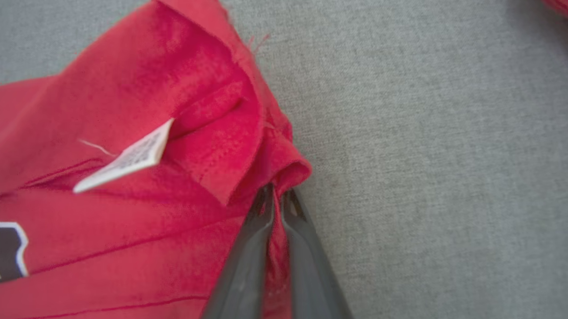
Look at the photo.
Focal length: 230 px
Estimate how far from the lens the garment at column 127, row 88 is. In centimeters, please. Digits only.

10

So how far away from us is the surface at column 352, row 49 in this picture (centimeters)? Digits only.

11

Can you estimate how far the surface at column 404, row 123 is from the garment at column 127, row 88 (centimeters)? Digits only.

12

how far away is the surface at column 498, row 137 from the camera in this shot
In centimeters, please. Digits only.

10

i need the depth for the surface at column 112, row 134
In centimeters, please. Digits only.

10

What's the z-distance of the surface at column 404, row 123 from the camera (centimeters)? Digits only.

10

The surface at column 474, row 100 — depth (centimeters)? Digits only.

10

Check whether the distance from the camera to the surface at column 525, row 150 is below 5cm.

nope

